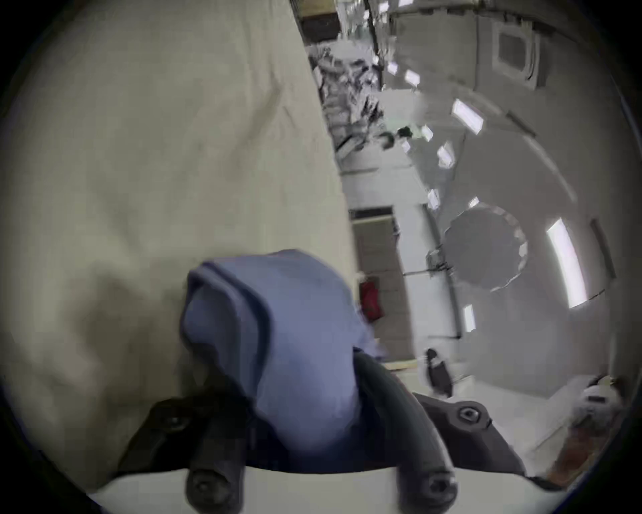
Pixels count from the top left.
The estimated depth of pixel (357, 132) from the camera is 224 centimeters.
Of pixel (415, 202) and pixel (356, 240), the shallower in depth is pixel (356, 240).
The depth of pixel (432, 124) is 445 centimeters.
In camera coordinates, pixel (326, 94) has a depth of 344 centimeters.
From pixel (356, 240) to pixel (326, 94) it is 422 centimeters.
